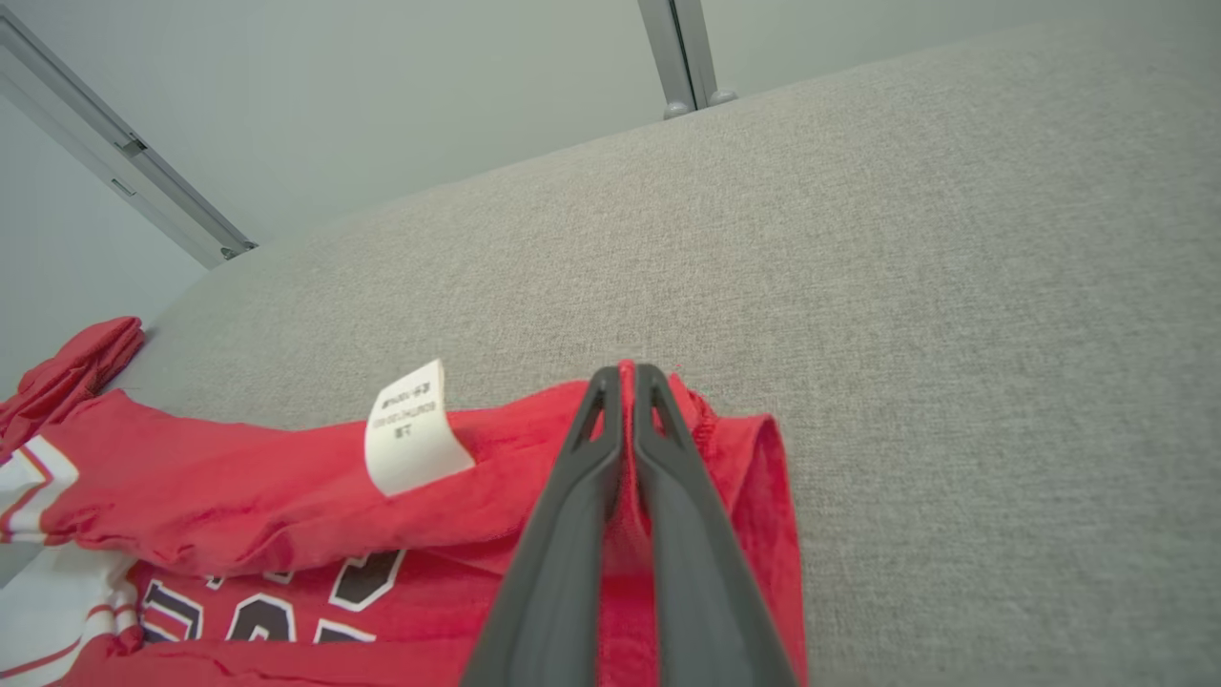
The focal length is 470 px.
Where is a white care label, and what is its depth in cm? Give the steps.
Position in the image: (412, 426)
Edge pixels: (393, 382), (426, 483)
Apparent size = √((426 − 393)² + (483 − 382)²) = 106 px
Real size ≈ 2.9 cm
Depth = focal length × real size / apparent size = 470 × 2.9 / 106 = 12.9 cm
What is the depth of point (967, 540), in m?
0.12
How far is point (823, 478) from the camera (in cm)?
14.6
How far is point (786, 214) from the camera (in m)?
0.23
